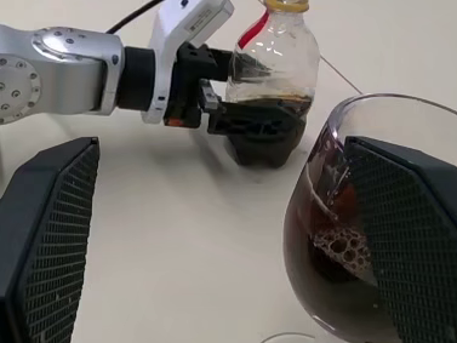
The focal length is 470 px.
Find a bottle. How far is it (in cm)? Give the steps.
Pixel: (274, 63)
Endpoints: (230, 65), (316, 78)
Size in the image = sqrt((316 - 230)^2 + (78 - 65)^2) = 87 px
Real size ≈ 6.6 cm
Depth = focal length * real size / size in the image = 470 * 6.6 / 87 = 35.7 cm
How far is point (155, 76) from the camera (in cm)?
34.6
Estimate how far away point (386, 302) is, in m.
0.088
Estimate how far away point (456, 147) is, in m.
0.179
